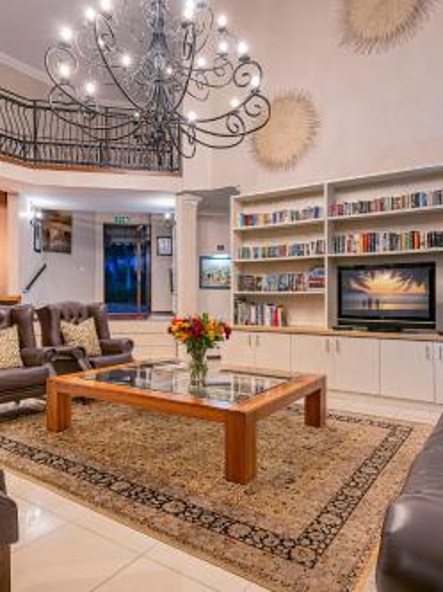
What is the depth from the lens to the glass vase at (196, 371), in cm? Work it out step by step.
Opposite edges: (197, 349), (200, 387)
Real size across the line of sight ≈ 29.0 cm
Apparent size = sqrt((200 - 197)^2 + (387 - 349)^2) = 38 px
Focal length ≈ 440 px
Depth = focal length * real size / apparent size = 440 * 29.0 / 38 = 335.8 cm
